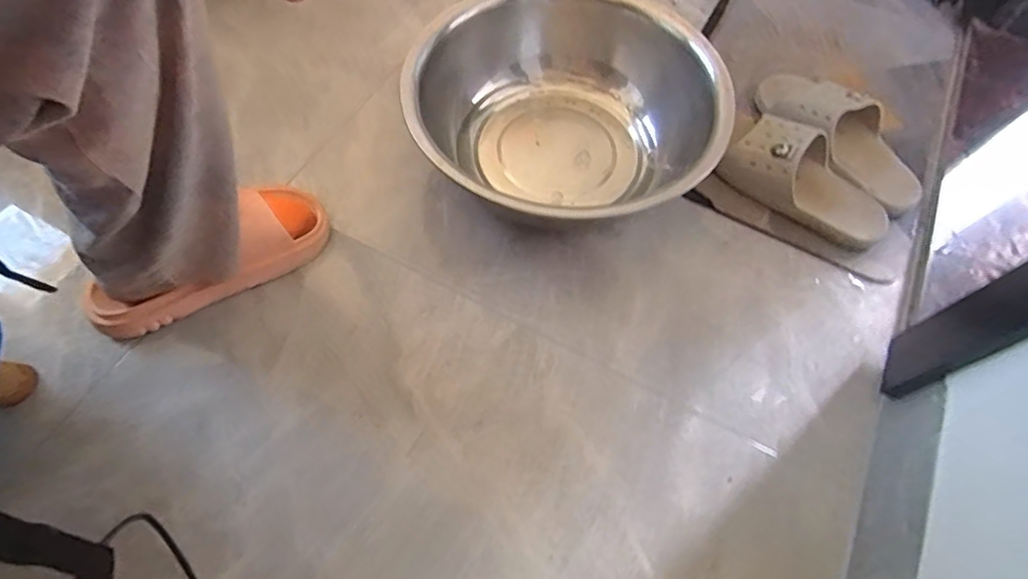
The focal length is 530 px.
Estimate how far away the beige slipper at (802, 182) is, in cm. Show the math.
Opposite edges: (730, 143), (889, 228)
Physical size across the view ≈ 22.9 cm
Size in the image = √((889 − 730)² + (228 − 143)²) = 180 px
Distance from the camera = focal length × physical size ÷ size in the image = 530 × 22.9 ÷ 180 = 67.4 cm
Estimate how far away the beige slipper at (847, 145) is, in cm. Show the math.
Opposite edges: (766, 78), (920, 200)
Physical size across the view ≈ 26.7 cm
Size in the image = √((920 − 766)² + (200 − 78)²) = 196 px
Distance from the camera = focal length × physical size ÷ size in the image = 530 × 26.7 ÷ 196 = 72.2 cm
